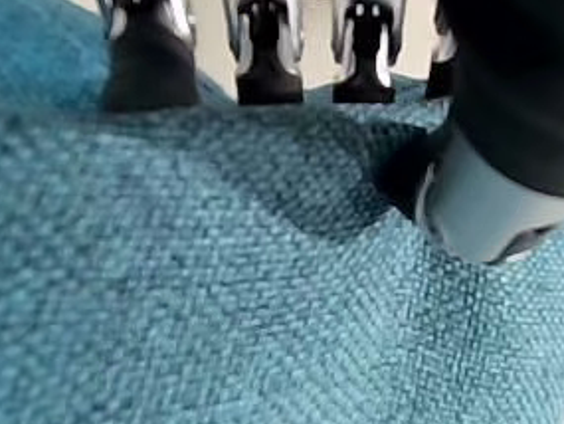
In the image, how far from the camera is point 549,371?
13.1cm

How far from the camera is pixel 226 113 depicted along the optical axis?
0.334ft

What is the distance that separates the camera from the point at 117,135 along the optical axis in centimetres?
9.1

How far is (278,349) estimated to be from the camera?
104mm

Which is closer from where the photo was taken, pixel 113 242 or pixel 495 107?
pixel 495 107

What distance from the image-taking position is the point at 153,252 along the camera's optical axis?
0.10m

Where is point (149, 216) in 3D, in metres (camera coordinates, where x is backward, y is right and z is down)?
(-0.094, -0.020, 0.001)

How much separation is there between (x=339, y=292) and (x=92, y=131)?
4.8 cm

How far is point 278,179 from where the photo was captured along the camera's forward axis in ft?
0.33

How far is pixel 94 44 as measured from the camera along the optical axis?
0.12 metres

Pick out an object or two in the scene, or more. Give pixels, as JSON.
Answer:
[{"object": "teal fabric", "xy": [78, 399]}]

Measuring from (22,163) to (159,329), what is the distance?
31 millimetres

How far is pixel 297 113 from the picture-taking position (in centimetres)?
10.5

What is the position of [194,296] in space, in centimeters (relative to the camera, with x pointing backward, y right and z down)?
(-9.8, -1.4, 1.3)

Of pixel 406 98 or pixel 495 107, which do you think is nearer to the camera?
pixel 495 107

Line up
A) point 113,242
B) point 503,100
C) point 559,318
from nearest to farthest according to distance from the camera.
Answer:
point 503,100 < point 113,242 < point 559,318

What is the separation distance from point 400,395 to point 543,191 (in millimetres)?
56

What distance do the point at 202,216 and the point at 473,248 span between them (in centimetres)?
4.3
